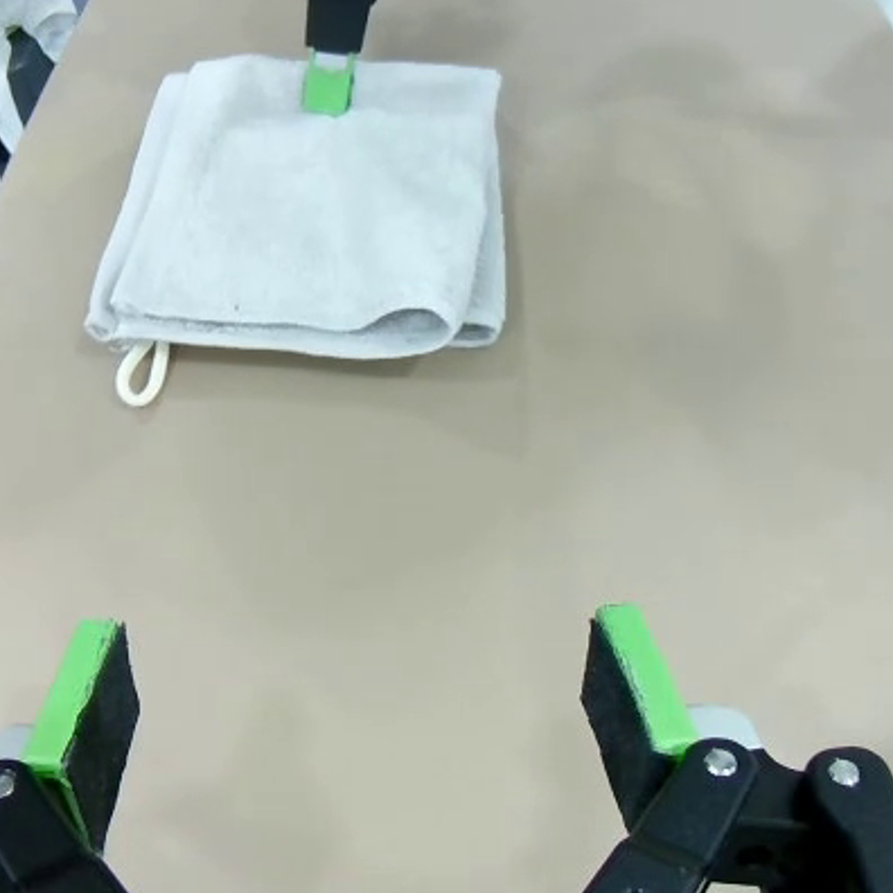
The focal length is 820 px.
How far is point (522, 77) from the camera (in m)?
0.445
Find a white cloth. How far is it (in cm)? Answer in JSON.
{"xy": [278, 226], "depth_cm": 38.4}
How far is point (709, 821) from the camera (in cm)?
8.0
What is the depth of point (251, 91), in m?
0.422
